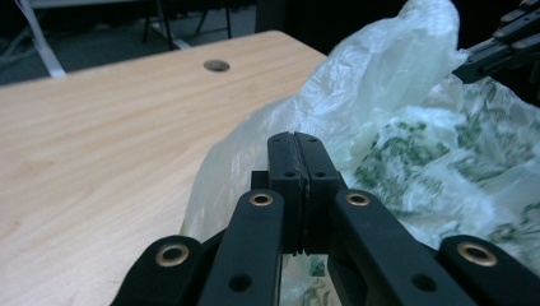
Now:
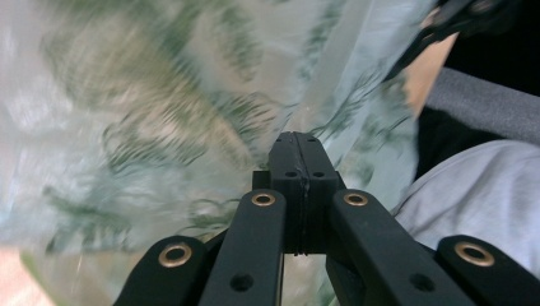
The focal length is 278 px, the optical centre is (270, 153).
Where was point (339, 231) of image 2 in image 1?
on the gripper
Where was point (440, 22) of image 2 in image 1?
moved
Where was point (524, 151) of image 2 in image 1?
out of view
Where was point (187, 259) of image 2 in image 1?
on the gripper
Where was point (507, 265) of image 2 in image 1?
on the gripper
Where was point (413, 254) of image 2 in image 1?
on the gripper
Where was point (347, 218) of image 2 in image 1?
on the gripper
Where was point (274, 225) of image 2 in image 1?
on the gripper
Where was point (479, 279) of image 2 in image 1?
on the gripper
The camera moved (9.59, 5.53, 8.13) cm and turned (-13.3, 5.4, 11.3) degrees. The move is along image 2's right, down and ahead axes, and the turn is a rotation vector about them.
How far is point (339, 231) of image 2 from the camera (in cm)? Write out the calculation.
In image 1: it moves with the camera, so can't triangulate
Estimated depth ≈ 7.2 cm
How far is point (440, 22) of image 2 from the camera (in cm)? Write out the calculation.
In image 1: it moved, so can't triangulate
Estimated depth ≈ 17.9 cm
